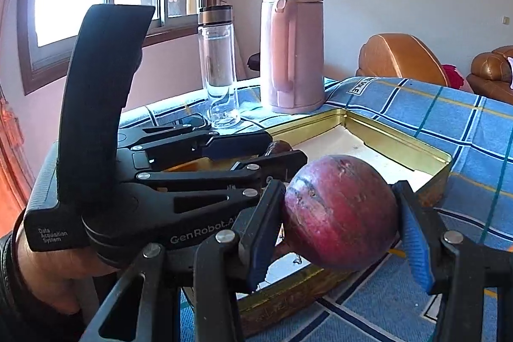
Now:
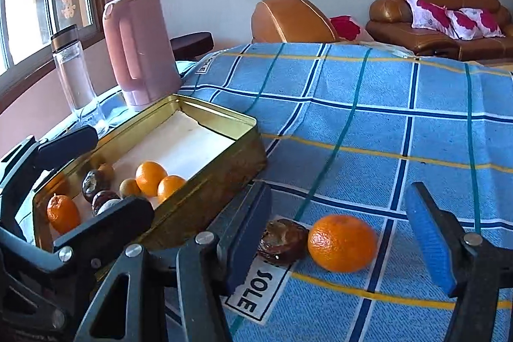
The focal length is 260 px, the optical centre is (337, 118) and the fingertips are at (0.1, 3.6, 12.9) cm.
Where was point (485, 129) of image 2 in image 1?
out of view
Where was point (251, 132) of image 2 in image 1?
[448, 163]
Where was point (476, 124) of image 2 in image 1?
out of view
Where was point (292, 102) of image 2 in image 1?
[452, 143]
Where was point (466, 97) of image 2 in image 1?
out of view
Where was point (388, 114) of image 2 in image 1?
out of view
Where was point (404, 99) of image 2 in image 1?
out of view
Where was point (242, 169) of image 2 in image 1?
[432, 197]
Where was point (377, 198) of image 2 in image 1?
out of view
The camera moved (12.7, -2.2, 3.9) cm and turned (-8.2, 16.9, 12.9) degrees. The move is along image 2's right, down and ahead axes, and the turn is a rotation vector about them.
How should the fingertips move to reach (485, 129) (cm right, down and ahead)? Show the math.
Same point in image 1: out of view, so can't triangulate
Depth by eye ≈ 28.7 cm
Right of the camera ≈ 18.5 cm
Down from the camera ≈ 1.3 cm
From the fingertips = (right, down, depth) - fingertips = (18.5, 1.3, 28.7) - (0.1, 3.6, 12.9) = (18.4, -2.3, 15.8) cm
If I closed now, would that point be between the fingertips? no
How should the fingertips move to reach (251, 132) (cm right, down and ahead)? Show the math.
Same point in image 1: (448, 163)
Lens distortion: too large to triangulate
Depth by eye ≈ 24.4 cm
Right of the camera ≈ -8.3 cm
Down from the camera ≈ 1.3 cm
From the fingertips = (right, down, depth) - fingertips = (-8.3, 1.3, 24.4) - (0.1, 3.6, 12.9) = (-8.4, -2.3, 11.5) cm
If I closed now, would that point be between the fingertips? no
